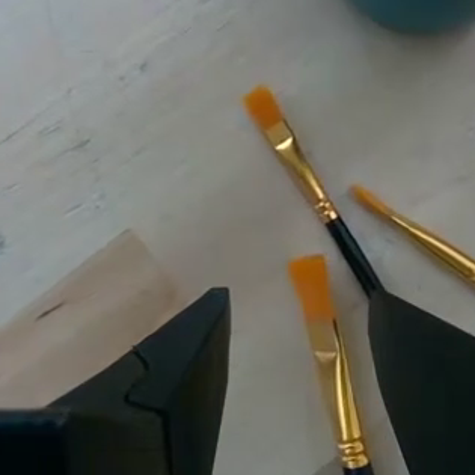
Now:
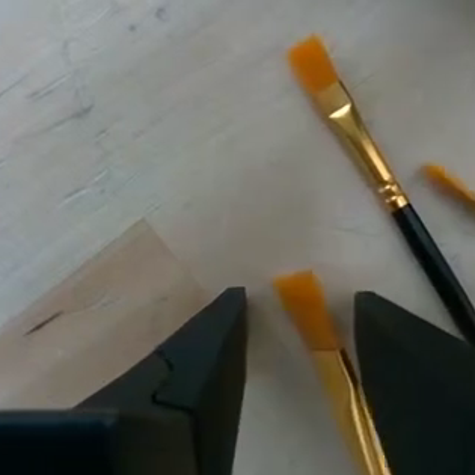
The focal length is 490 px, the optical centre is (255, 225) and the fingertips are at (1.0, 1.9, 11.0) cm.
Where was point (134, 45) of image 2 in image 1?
[123, 92]
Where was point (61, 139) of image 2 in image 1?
[64, 166]
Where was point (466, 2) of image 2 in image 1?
[384, 59]
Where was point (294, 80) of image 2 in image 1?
[249, 119]
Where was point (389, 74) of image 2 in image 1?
[323, 114]
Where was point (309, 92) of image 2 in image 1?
[260, 129]
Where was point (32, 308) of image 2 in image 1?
[41, 299]
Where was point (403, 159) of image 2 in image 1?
[336, 180]
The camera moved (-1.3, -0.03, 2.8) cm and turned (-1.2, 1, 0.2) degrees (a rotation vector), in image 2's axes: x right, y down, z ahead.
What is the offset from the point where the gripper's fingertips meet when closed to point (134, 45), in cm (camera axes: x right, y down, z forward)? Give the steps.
Same point in image 1: (123, 92)
Lens distortion: small
Without the rotation = (123, 92) rotated by (1.2, -1, -0.2) degrees = (112, 81)
Disparity in y = 81 - 45 = 36 px
Pixels from centre = 81 - 225 = -144 px
Depth = (focal length * move down - pixels from centre * move ahead) / disparity = (490 * (-0.03) - (-144) * 2.8) / 36 = (-14.7 - (-403.2)) / 36 = 388.5 / 36 = 10.8 cm
Right of the camera = (x - centre x) * depth / focal length = (134 - 255) * 10.8 / 490 = -2.7 cm
Down from the camera = (y - centre y) * depth / focal length = (45 - 225) * 10.8 / 490 = -4.0 cm
From the fingertips = (right, down, depth) - fingertips = (-2.7, -4.0, 10.8) - (1.0, 1.9, 11.0) = (-3.7, -5.9, -0.2) cm
Between the fingers? no
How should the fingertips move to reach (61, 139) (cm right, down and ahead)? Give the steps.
Same point in image 1: (64, 166)
Lens distortion: small
Without the rotation = (64, 166) rotated by (1.2, -1, -0.2) degrees = (53, 156)
Disparity in y = 156 - 139 = 17 px
Pixels from centre = 156 - 225 = -69 px
Depth = (focal length * move down - pixels from centre * move ahead) / disparity = (490 * (-0.03) - (-69) * 2.8) / 17 = (-14.7 - (-193.2)) / 17 = 178.5 / 17 = 10.5 cm
Right of the camera = (x - centre x) * depth / focal length = (61 - 255) * 10.5 / 490 = -4.2 cm
Down from the camera = (y - centre y) * depth / focal length = (139 - 225) * 10.5 / 490 = -1.8 cm
From the fingertips = (right, down, depth) - fingertips = (-4.2, -1.8, 10.5) - (1.0, 1.9, 11.0) = (-5.2, -3.7, -0.5) cm
Between the fingers? no
